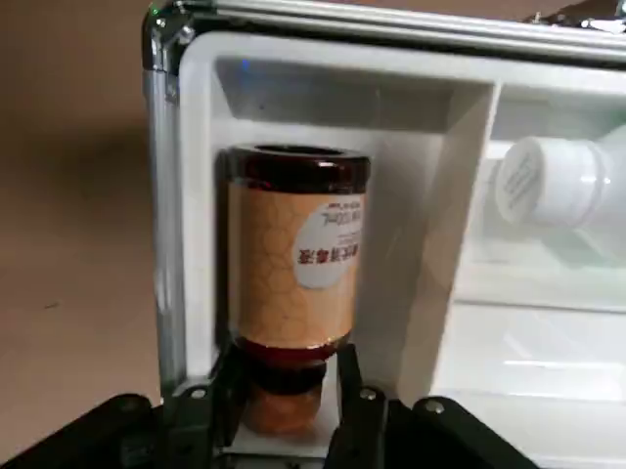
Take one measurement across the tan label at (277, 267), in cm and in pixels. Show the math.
Actual size: about 4.0 cm
Opposite edges: (229, 263), (355, 274)
Size in pixels = sqrt((355 - 229)^2 + (274 - 263)^2) = 126 px
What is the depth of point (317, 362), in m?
0.125
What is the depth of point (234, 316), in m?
0.126
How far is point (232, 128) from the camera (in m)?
0.135
